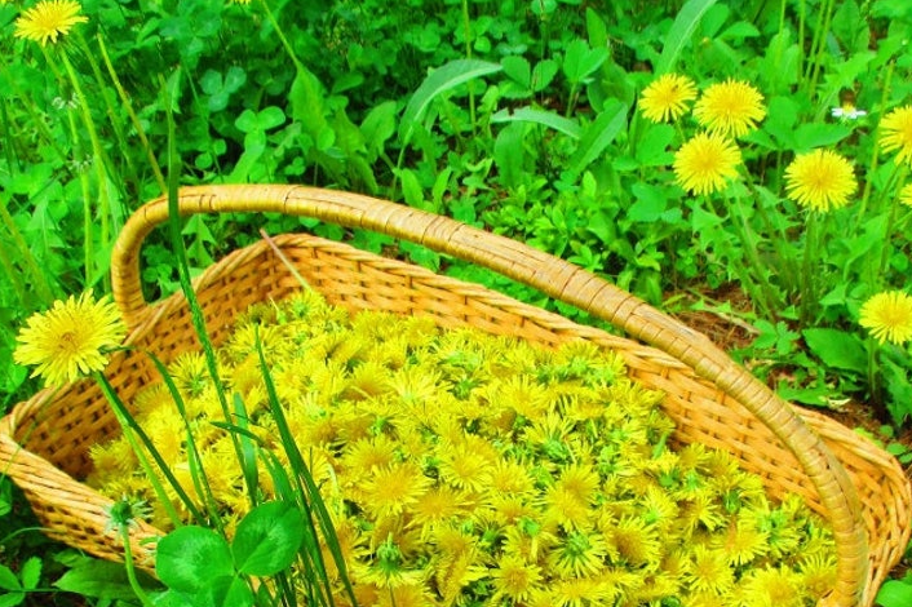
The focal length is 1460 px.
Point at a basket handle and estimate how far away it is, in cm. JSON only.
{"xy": [552, 284], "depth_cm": 59.5}
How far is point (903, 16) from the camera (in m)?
0.890
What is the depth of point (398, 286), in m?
0.752
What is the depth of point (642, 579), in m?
0.627
